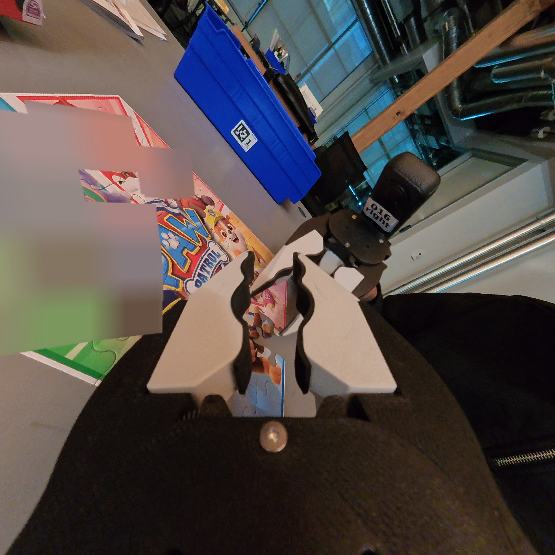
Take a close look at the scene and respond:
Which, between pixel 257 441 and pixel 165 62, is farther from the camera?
pixel 165 62

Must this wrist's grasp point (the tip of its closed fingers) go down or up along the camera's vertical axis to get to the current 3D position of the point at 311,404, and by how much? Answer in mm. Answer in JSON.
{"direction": "down", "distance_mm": 136}

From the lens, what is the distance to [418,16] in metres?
3.602

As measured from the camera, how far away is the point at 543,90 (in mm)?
2253

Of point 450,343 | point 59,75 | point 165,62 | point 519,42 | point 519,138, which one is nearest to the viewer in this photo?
point 59,75

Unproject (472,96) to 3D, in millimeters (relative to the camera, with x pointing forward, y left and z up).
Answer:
(3086, -2588, 2393)

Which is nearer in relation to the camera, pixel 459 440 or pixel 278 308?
pixel 459 440

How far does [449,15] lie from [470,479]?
4526mm

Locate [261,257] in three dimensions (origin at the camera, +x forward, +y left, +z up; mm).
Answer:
(295, 21, 25)

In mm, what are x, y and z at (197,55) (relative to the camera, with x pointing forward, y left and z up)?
(352, 121, 334)

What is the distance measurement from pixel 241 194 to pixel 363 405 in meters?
0.337

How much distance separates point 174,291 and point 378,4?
268.09 inches

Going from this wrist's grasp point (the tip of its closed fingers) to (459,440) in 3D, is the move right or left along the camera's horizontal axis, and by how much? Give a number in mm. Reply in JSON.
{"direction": "right", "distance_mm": 41}

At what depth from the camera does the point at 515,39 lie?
196.8cm

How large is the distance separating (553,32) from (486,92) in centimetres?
153.2

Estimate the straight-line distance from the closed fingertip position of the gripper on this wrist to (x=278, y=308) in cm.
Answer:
12.3

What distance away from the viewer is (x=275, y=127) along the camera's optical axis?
1.285ft

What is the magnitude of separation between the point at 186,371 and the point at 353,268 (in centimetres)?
20.2

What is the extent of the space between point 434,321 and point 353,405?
0.391 metres

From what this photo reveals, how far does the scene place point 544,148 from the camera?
7.859ft

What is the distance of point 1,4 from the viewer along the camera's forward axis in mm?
143

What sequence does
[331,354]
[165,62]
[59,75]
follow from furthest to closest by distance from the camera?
[165,62] > [59,75] > [331,354]

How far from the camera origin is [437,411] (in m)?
0.058

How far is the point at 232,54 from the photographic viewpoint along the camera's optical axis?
13.48 inches

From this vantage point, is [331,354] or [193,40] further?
[193,40]

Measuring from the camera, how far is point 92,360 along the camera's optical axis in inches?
4.20

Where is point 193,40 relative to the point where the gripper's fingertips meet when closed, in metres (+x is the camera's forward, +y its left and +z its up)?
(0.189, 0.123, 0.333)
